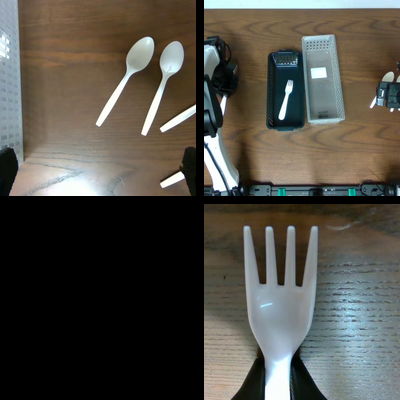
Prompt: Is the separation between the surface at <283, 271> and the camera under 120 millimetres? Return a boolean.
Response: true

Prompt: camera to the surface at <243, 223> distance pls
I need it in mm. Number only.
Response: 53

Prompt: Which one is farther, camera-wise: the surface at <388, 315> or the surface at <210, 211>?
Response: surface at <388, 315>

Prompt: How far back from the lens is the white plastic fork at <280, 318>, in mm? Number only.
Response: 74

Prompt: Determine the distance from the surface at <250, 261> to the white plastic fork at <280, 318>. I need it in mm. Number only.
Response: 27

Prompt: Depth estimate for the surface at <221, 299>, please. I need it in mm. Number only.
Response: 71

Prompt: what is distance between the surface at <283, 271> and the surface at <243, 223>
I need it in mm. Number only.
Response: 20

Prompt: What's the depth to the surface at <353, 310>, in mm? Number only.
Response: 75

